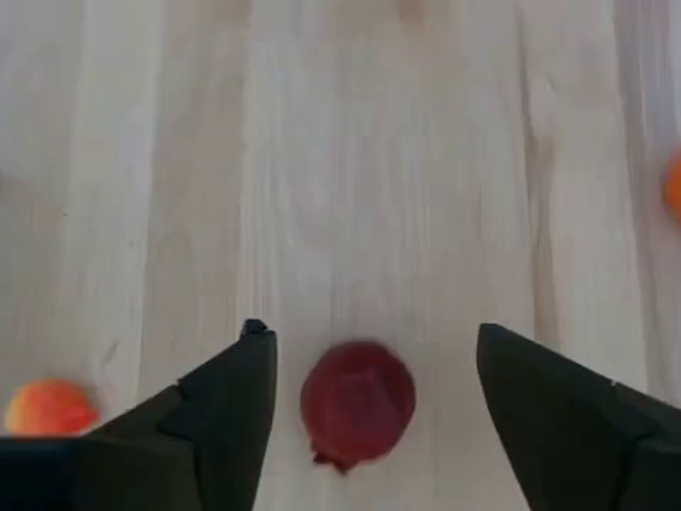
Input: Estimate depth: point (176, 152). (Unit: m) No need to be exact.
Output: 0.23
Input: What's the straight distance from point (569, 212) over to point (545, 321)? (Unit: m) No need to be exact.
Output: 0.05
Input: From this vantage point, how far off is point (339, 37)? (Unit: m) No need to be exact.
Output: 0.24
